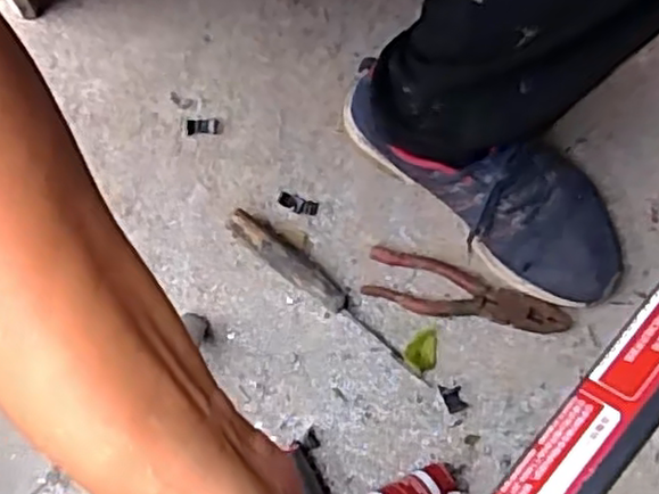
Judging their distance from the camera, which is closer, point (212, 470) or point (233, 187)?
point (212, 470)

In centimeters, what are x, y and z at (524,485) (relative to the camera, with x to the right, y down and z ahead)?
(7.0, 8.6, 27.7)

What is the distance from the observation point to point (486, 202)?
0.61 metres

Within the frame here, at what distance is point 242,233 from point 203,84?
0.552 ft

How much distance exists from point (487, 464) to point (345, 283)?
0.19 metres

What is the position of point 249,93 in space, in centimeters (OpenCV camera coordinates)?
(-7.6, -14.7, 73.9)

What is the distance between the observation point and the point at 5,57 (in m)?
0.27

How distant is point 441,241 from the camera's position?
693 millimetres

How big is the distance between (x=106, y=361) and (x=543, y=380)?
1.570 feet

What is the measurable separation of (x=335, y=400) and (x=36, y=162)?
1.450 ft

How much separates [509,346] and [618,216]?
157 mm

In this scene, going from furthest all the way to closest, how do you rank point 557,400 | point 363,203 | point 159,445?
point 363,203, point 557,400, point 159,445

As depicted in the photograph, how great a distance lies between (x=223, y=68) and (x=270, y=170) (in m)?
0.12

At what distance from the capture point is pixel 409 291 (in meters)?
0.68

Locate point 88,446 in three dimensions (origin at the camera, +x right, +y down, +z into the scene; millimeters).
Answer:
(-72, 60, 231)

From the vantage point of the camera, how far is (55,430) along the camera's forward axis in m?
0.23

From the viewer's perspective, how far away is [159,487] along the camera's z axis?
230 millimetres

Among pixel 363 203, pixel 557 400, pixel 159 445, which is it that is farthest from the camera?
pixel 363 203

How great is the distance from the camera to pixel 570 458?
27.5 cm

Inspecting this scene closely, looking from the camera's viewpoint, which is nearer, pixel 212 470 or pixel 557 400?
pixel 212 470

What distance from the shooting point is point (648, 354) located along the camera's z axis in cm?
28.5

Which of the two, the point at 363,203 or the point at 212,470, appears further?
the point at 363,203

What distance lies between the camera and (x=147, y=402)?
0.791ft
